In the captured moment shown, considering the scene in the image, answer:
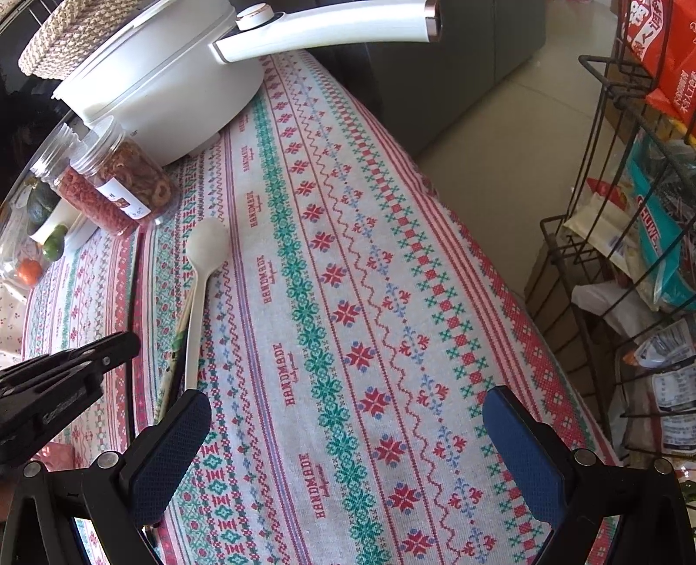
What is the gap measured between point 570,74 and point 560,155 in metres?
0.499

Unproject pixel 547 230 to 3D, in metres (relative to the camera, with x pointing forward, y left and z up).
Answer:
(0.286, -0.207, 0.065)

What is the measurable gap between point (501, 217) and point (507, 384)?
0.474 meters

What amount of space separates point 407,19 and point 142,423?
1.230ft

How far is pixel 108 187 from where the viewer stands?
218 millimetres

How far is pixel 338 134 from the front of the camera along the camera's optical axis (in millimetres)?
266

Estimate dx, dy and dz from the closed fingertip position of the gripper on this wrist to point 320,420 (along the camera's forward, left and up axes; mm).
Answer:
(46, 18, -38)

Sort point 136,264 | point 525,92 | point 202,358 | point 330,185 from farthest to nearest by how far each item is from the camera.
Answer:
point 525,92 → point 136,264 → point 330,185 → point 202,358

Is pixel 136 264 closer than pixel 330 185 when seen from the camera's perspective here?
No

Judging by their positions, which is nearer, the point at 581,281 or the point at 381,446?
the point at 381,446

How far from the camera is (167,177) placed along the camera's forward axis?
272 millimetres

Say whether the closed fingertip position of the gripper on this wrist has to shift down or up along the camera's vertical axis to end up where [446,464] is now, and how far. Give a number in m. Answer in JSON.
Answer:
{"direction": "down", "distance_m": 0.053}

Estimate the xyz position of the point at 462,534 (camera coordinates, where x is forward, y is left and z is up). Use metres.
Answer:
(0.124, -0.059, -0.126)

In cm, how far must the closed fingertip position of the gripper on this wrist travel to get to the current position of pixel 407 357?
5.7

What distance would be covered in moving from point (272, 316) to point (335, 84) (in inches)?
10.80

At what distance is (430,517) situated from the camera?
0.441ft

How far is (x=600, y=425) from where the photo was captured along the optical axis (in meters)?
0.207

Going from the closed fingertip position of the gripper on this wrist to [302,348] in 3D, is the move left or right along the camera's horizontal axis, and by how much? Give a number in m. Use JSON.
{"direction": "left", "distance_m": 0.031}

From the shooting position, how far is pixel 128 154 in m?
0.217

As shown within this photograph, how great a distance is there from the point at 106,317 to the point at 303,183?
242 millimetres

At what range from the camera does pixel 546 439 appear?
0.232ft

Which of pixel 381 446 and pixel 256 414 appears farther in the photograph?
pixel 256 414

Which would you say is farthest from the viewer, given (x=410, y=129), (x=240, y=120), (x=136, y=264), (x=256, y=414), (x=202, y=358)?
(x=410, y=129)

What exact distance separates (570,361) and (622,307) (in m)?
0.115

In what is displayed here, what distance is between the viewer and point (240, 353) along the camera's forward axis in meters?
0.207

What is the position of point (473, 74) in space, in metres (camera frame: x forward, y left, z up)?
(0.544, -0.271, 0.475)

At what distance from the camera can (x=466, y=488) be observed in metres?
0.135
